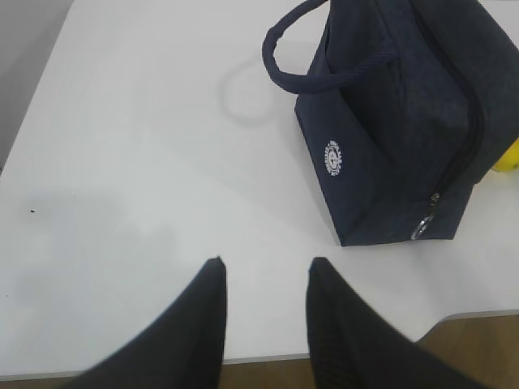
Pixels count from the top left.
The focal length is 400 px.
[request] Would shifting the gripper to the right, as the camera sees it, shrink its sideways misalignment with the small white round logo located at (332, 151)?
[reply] yes
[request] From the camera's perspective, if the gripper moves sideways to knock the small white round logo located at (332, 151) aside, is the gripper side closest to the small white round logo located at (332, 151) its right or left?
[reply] right
